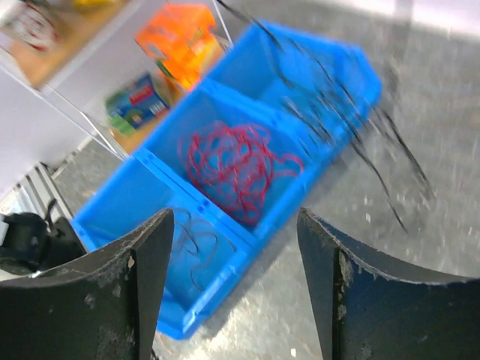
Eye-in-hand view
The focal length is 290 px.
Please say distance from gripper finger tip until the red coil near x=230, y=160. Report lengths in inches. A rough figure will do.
Looks like 15 in.

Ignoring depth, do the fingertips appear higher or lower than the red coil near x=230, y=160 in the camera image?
In the camera image, the fingertips appear lower than the red coil near x=230, y=160.

